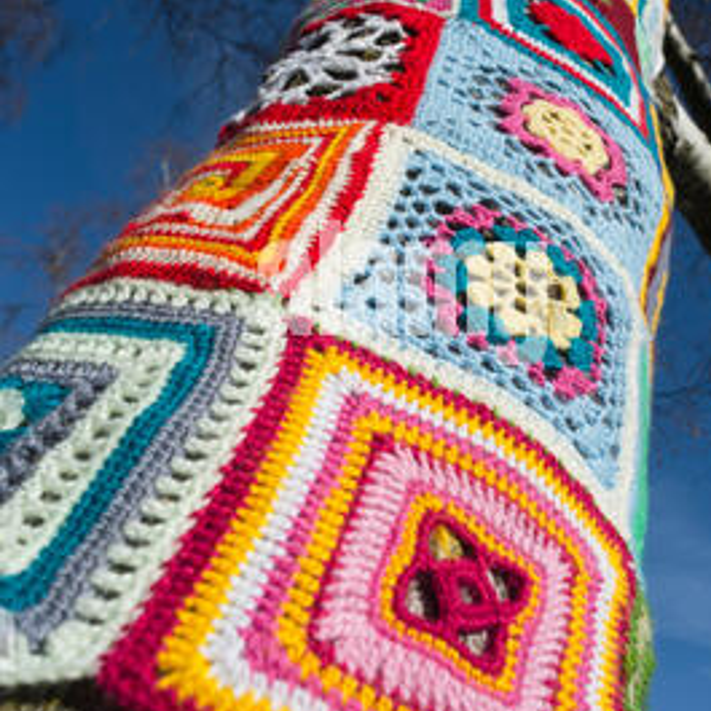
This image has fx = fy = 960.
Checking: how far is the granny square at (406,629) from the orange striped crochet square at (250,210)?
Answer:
About 0.261 meters.
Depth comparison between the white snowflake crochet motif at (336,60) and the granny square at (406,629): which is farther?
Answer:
The white snowflake crochet motif is deeper.
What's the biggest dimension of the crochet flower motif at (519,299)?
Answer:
Roughly 0.119 meters.
